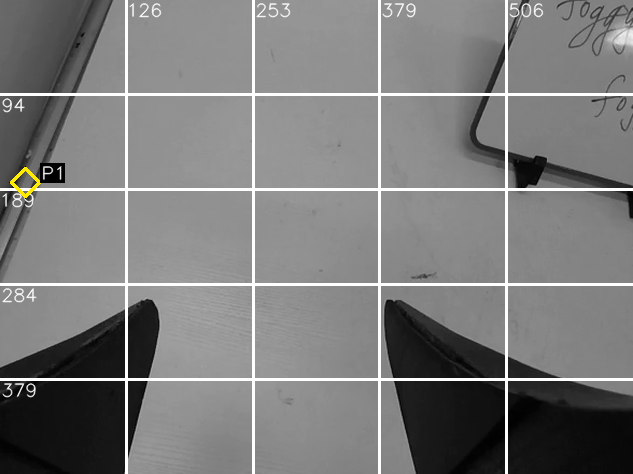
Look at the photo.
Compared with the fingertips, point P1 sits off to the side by 26 cm left.
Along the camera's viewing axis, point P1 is 42 cm out.
